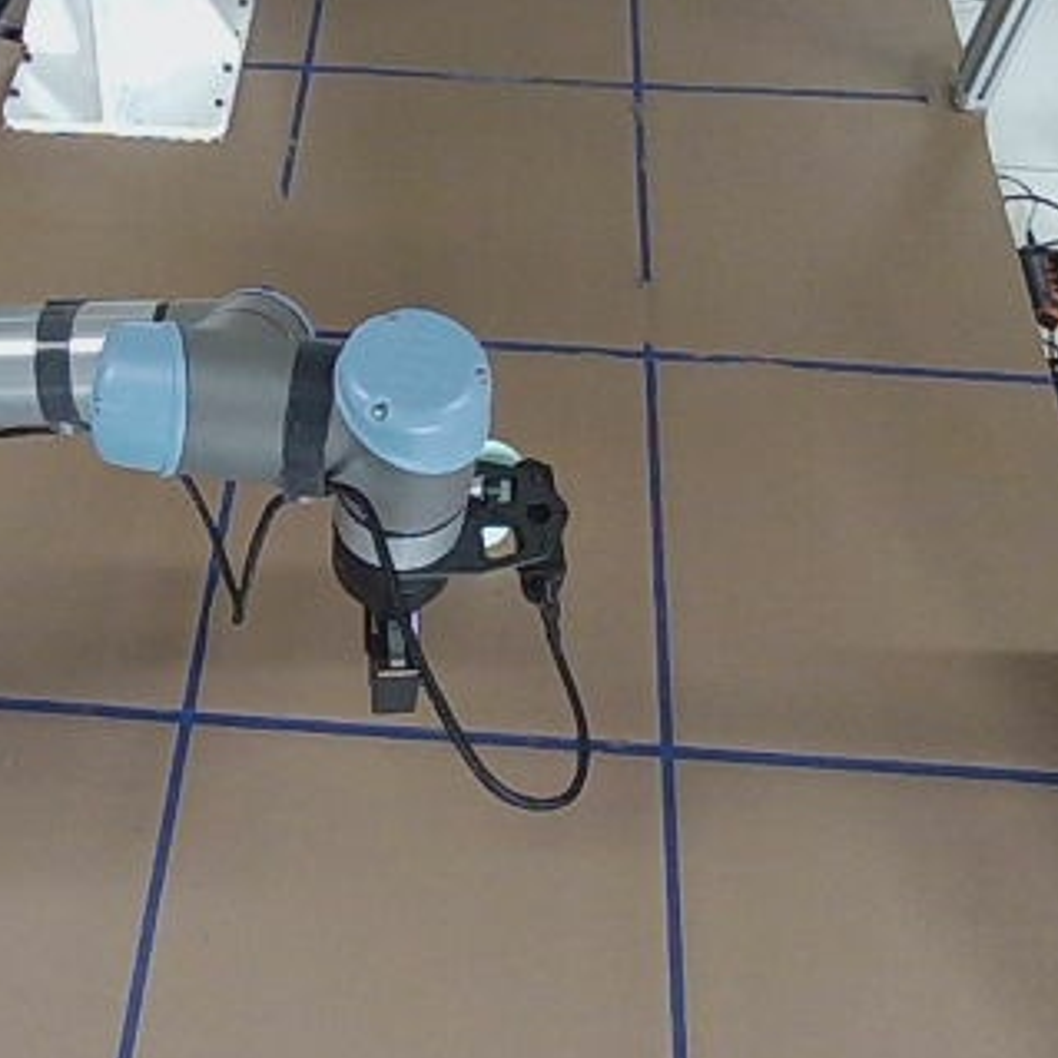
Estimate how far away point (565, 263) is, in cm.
130.6
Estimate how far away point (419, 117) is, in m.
1.43
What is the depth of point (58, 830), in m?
0.97
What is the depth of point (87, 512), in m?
1.13
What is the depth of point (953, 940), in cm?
92.4
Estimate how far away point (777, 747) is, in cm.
100.8
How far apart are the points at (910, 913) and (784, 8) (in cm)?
107.9
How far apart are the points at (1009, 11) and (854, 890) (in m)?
0.92
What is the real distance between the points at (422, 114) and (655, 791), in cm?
80.5
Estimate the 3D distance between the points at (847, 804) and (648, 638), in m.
0.20
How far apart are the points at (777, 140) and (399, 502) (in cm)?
96.5
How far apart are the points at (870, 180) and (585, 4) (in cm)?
42.7
